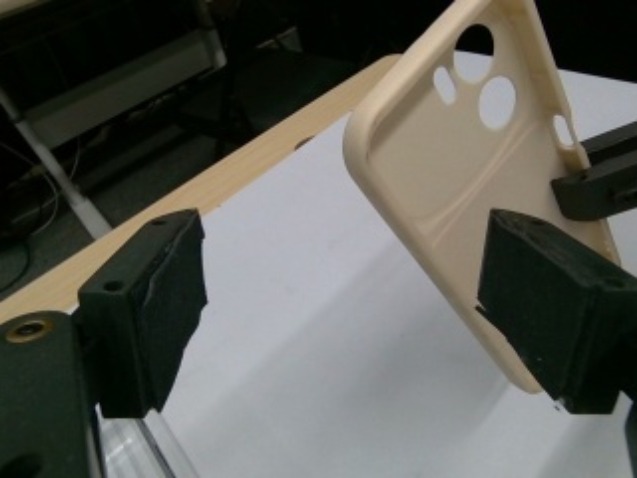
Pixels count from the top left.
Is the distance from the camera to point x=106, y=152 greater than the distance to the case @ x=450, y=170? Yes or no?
yes
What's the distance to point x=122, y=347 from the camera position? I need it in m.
0.07 m from the camera.
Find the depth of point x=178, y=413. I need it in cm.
29 cm, roughly.
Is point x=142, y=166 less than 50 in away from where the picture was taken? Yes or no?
no
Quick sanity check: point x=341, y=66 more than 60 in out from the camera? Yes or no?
no
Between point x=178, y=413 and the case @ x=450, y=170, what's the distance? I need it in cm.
Looks like 24 cm.
